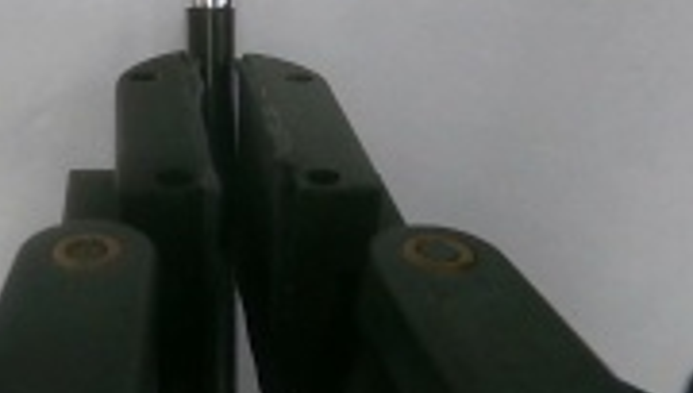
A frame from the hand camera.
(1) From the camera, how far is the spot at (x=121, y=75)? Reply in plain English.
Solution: Looks like 10.6cm.
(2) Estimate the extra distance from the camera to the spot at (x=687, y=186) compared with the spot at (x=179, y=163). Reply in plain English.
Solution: 4.4cm more distance.
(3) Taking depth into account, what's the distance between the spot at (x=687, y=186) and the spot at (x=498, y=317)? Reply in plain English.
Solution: Approximately 6.5cm.
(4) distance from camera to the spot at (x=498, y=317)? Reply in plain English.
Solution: It's about 7.5cm away.
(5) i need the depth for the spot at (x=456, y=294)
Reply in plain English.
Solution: Roughly 7.8cm from the viewpoint.
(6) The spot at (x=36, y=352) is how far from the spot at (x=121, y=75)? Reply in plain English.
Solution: Looks like 5.2cm.
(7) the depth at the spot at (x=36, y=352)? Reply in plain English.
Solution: About 6.2cm from the camera.
